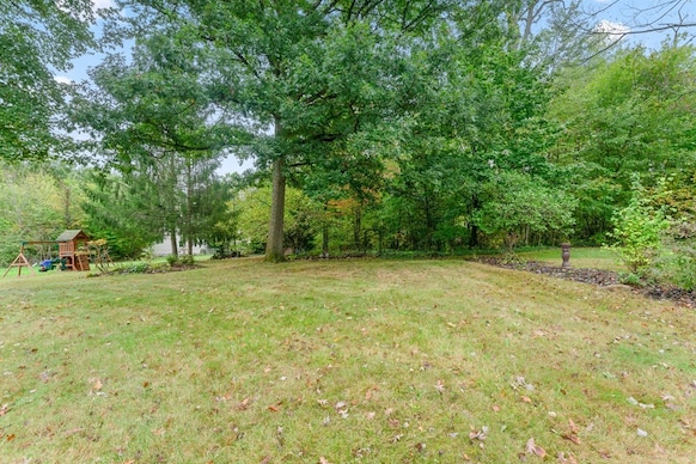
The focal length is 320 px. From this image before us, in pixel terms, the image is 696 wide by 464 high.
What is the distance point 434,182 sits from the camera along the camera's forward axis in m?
8.34

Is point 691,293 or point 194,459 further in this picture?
point 691,293

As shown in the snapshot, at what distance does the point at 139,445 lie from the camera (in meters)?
2.32

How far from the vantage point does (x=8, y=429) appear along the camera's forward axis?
2502mm

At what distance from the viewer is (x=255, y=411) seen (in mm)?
2657

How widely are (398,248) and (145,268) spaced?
9.68m

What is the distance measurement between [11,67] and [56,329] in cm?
579

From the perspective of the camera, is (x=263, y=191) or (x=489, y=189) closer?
(x=489, y=189)

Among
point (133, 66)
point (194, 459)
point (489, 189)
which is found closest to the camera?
point (194, 459)

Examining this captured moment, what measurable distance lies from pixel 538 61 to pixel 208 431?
13840 mm

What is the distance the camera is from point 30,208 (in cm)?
1860

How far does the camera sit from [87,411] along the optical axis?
2.68 meters

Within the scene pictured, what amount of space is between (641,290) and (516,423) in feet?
17.1

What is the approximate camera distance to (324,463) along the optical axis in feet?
6.97

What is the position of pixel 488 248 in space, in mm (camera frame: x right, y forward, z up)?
(5827, 13023, -668)

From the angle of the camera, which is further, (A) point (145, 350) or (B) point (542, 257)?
(B) point (542, 257)

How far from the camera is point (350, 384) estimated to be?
2.99 meters

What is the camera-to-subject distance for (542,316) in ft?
15.0

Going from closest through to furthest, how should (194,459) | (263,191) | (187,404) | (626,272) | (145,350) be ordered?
(194,459)
(187,404)
(145,350)
(626,272)
(263,191)

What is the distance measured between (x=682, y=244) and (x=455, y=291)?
3706mm

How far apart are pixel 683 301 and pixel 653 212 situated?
201 cm

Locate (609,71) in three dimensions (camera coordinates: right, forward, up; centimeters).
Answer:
(1141, 1367, 701)

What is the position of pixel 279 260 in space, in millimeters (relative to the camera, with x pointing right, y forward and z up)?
(-2248, 10440, -923)
